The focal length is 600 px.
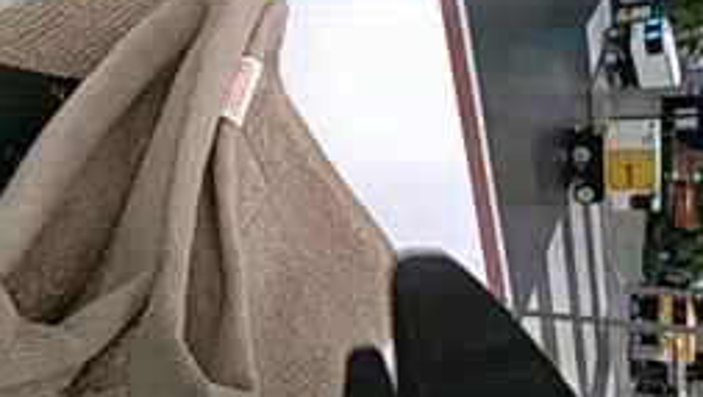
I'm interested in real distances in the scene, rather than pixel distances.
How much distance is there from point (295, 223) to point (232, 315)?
0.244 ft

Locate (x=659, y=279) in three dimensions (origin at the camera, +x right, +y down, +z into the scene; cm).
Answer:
(395.5, 103.2, 795.5)

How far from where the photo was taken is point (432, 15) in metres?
0.472

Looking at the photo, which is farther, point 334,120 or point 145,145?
point 334,120

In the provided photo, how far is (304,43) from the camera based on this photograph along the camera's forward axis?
0.327 meters

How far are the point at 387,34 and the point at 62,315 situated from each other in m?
0.296

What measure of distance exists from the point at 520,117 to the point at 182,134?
3.960 m

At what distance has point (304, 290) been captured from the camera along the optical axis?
11.27 inches

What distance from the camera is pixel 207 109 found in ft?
0.641

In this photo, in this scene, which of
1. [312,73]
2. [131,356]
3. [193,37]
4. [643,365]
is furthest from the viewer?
[643,365]

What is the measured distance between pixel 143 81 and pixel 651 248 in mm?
8679

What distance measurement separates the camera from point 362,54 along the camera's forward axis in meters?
0.382

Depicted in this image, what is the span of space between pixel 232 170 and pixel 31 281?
3.09 inches

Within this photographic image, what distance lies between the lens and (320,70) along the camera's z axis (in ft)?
1.121

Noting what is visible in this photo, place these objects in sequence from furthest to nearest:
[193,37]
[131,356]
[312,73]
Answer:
[312,73]
[193,37]
[131,356]

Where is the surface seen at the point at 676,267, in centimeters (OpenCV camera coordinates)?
(418.6, 89.3, 799.1)

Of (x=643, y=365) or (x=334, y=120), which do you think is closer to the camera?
(x=334, y=120)

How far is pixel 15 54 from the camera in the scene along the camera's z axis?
0.177 metres

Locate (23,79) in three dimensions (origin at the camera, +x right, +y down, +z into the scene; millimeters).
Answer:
(-94, -34, 167)

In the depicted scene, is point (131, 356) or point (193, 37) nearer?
point (131, 356)

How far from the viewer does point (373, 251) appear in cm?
33.0

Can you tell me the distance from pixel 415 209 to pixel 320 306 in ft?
0.585

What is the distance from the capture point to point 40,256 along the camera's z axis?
0.169m
